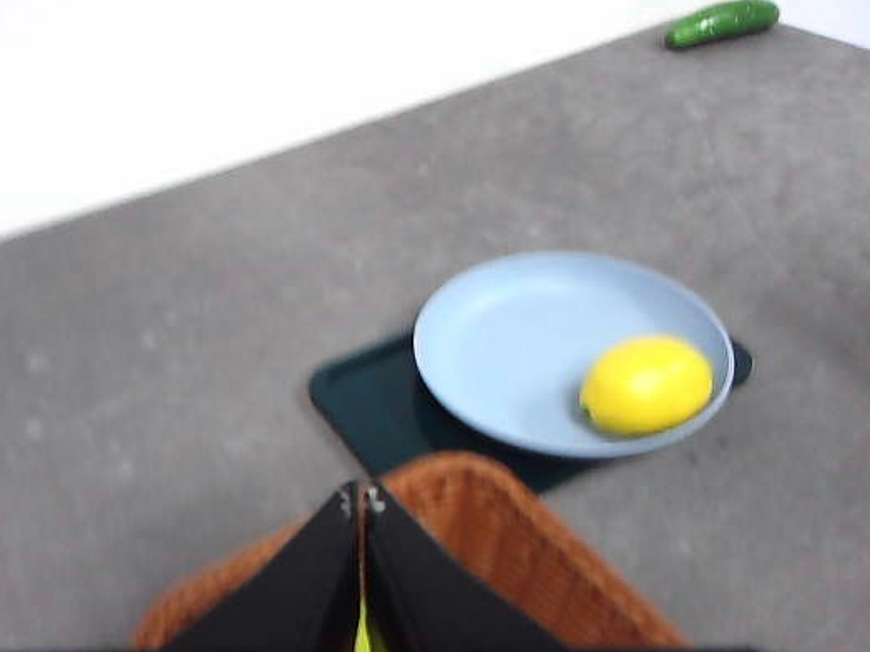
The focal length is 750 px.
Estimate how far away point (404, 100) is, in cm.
86.3
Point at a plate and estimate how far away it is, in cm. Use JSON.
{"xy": [512, 332], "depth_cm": 55.3}
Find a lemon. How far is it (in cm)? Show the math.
Position in the image: (653, 382)
Opposite edges: (585, 411), (706, 359)
Size in the image = √((706 - 585)² + (411 - 359)²) = 132 px
Actual size ≈ 7.7 cm
Depth = focal length × actual size / size in the image = 750 × 7.7 / 132 = 43.8 cm
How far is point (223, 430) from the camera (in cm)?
50.0
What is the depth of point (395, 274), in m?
0.624
